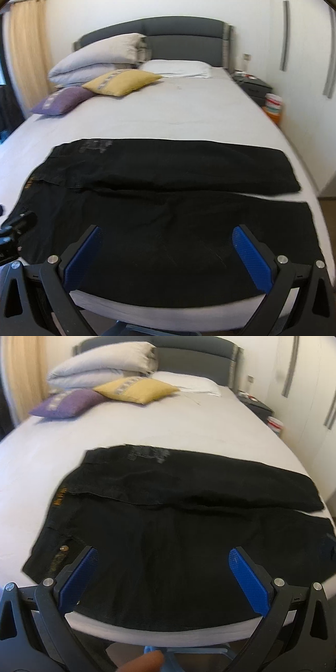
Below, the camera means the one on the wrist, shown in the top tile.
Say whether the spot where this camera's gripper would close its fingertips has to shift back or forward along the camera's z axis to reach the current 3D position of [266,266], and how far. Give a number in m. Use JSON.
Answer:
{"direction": "back", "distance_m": 0.067}

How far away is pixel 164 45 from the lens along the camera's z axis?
1506 millimetres

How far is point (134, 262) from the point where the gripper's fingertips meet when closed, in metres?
0.16

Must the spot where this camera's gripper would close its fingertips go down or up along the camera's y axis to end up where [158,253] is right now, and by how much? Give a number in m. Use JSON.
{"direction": "down", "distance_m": 0.097}

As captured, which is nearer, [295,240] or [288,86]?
[295,240]

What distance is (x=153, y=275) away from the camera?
212 mm

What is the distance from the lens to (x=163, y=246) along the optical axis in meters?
0.25

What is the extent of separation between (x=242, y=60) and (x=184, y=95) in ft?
5.36

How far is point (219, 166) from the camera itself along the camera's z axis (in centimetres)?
37.2

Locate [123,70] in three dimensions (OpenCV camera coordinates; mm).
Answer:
(-330, -743, 1002)

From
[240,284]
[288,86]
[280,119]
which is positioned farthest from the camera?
[280,119]

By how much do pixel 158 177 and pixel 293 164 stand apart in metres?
0.43

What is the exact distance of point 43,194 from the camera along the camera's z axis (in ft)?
1.10

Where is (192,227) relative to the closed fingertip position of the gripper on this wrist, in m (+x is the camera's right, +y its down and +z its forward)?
(0.044, 0.061, 0.147)

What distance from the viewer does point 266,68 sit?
1.64 m

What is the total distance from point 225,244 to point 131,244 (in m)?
0.17

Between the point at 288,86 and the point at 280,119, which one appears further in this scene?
the point at 280,119

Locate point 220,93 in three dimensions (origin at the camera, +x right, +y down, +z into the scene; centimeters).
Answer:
(32.7, -47.8, 88.7)

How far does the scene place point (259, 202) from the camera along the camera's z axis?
300 mm

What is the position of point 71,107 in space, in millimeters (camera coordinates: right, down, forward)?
(-642, -418, 866)

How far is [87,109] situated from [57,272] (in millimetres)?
958

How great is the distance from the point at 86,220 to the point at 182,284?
0.22 metres

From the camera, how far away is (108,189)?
0.34 m

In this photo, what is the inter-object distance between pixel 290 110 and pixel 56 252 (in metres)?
2.10

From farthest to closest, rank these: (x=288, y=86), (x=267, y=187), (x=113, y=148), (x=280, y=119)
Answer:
(x=280, y=119)
(x=288, y=86)
(x=113, y=148)
(x=267, y=187)

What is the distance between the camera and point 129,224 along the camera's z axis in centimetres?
28.2
